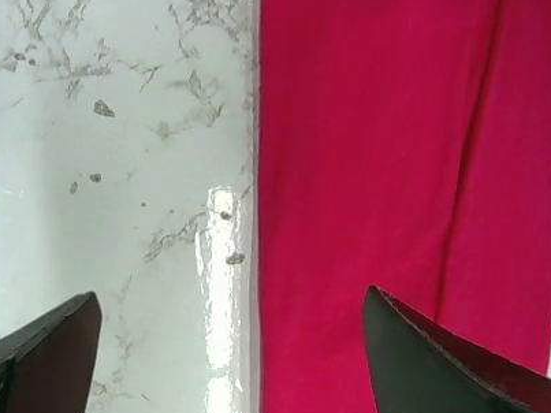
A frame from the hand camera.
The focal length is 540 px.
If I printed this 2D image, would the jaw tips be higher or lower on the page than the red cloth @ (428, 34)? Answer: The jaw tips are lower in the 2D image.
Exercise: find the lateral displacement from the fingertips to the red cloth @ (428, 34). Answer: Roughly 11.4 cm to the right for the red cloth.
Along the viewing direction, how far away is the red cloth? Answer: 30.6 cm or so.
